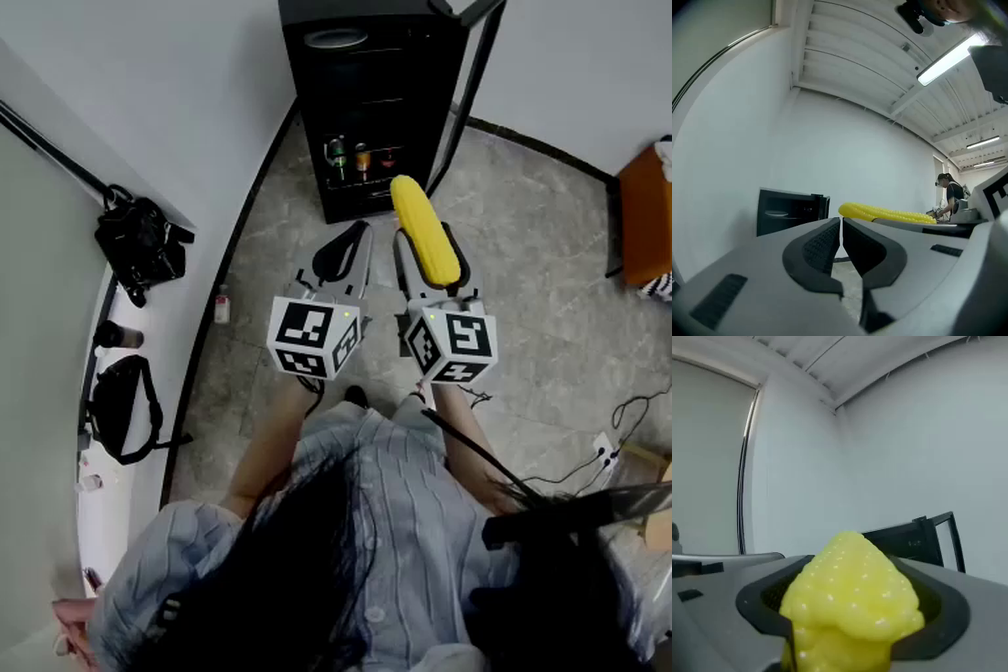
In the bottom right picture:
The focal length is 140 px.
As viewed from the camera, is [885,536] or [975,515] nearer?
[885,536]

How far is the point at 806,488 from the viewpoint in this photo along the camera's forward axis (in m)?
1.06

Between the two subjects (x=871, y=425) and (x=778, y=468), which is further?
(x=871, y=425)

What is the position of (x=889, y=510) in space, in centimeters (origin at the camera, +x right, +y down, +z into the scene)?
(46.8, 6.6, 126.3)

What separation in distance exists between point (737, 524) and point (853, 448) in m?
1.37

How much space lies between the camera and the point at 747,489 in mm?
801

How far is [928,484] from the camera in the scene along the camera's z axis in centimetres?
102.5

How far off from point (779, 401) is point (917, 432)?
132.4 centimetres

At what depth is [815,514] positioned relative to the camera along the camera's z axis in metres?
1.06

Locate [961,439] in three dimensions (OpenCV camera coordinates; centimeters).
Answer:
(99.6, -51.2, 81.1)

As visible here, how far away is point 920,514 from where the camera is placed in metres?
1.07

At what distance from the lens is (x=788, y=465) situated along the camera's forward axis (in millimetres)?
986

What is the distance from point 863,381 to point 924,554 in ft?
6.10

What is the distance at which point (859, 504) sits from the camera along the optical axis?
1483 millimetres

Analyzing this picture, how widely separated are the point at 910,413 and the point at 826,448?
945 millimetres

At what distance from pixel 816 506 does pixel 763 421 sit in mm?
780

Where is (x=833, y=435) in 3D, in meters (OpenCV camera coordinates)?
(-0.089, -0.827, 1.553)

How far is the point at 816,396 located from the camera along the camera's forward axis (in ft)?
4.88

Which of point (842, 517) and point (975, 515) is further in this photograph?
point (842, 517)

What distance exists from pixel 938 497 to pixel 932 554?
692 millimetres

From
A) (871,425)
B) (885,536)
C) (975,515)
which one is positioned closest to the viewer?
(885,536)

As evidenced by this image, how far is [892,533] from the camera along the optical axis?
0.59 metres

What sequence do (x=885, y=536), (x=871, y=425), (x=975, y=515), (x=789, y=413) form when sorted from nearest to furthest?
(x=885, y=536) < (x=975, y=515) < (x=789, y=413) < (x=871, y=425)
